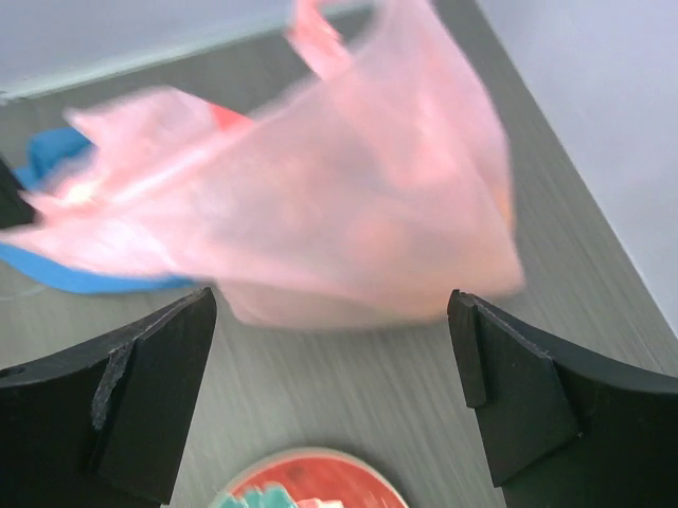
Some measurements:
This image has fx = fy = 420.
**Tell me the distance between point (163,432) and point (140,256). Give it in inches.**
6.8 inches

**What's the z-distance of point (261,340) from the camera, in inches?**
17.5 inches

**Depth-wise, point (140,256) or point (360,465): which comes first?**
Point (140,256)

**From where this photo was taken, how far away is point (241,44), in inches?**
21.7 inches

